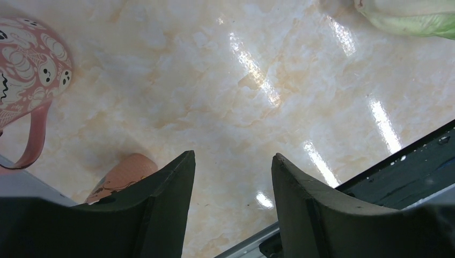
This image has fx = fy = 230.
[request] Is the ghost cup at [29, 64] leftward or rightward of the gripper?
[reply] Left
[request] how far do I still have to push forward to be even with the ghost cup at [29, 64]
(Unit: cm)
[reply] 8.4 cm
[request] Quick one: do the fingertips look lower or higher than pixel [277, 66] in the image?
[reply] Lower
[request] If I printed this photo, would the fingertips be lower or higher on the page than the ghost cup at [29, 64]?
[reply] Lower
